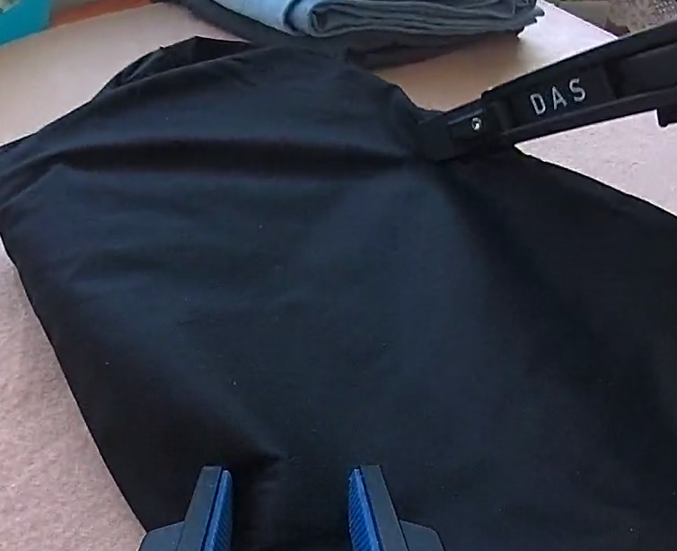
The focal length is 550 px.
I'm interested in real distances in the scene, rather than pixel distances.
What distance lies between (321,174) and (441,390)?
90 millimetres

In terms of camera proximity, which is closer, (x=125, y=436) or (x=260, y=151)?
(x=125, y=436)

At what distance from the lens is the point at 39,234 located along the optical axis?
15.9 cm

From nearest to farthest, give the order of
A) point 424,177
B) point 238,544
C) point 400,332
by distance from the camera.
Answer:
point 238,544 → point 400,332 → point 424,177

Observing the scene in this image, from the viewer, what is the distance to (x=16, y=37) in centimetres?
35.7

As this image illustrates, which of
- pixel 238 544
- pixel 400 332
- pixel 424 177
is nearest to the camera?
pixel 238 544

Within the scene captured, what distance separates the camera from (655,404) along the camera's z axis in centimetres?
13.5

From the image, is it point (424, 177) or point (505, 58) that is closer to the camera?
point (424, 177)

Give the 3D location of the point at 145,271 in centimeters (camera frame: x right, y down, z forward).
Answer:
(-5.6, -0.2, 15.3)

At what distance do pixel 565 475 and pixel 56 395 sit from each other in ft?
0.489

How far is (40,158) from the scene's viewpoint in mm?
178

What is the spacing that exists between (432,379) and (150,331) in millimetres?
77

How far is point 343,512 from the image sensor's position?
11.8cm

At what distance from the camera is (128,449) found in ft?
0.420

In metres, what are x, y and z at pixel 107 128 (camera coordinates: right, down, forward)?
(-0.086, -0.057, 0.191)

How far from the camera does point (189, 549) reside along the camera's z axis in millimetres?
82

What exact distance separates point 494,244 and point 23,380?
15.8 cm

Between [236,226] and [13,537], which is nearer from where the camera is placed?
[13,537]

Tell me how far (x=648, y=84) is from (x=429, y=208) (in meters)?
0.092

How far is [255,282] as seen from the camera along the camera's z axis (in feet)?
0.523

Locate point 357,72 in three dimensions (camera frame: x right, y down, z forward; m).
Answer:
(0.010, -0.096, 0.247)

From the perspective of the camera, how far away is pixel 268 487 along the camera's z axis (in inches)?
4.61

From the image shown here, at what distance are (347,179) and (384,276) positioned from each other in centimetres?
4.6
